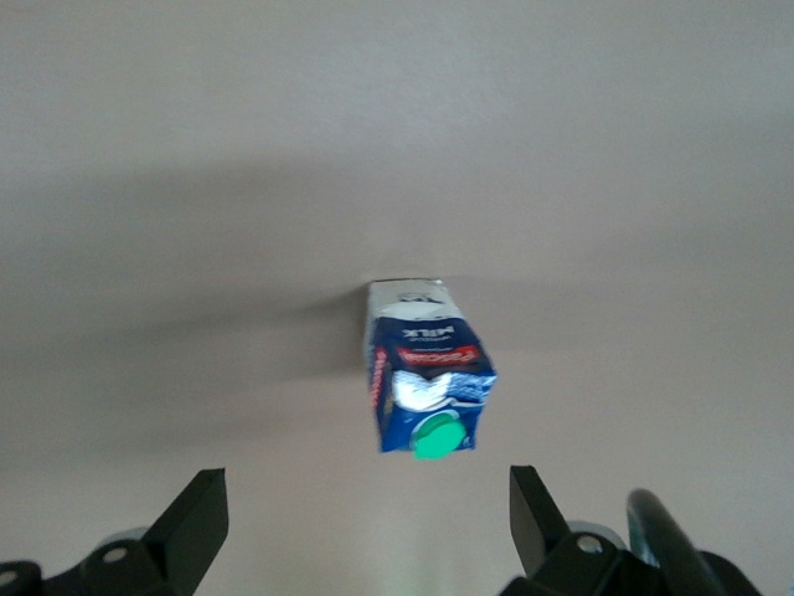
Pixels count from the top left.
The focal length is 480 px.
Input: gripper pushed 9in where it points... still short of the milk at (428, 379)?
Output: no
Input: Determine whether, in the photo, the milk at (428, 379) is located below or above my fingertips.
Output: above
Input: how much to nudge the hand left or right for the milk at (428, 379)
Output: right: 2.9cm
